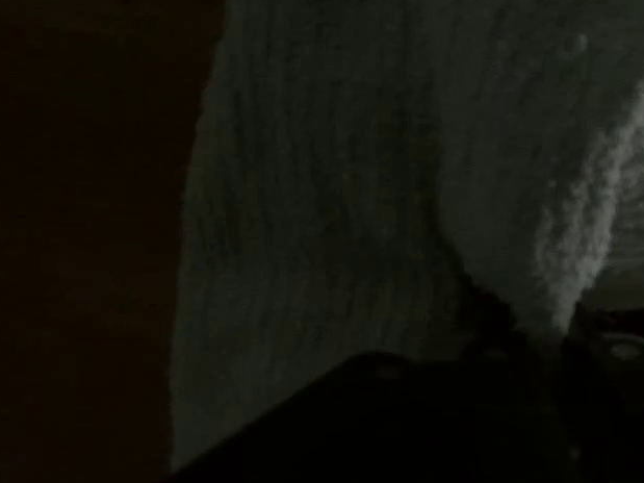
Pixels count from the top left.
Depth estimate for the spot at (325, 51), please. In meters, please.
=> I'd say 0.155 meters.
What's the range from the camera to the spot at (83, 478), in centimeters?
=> The camera is 40.0 centimeters from the spot at (83, 478).
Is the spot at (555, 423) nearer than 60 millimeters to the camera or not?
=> no
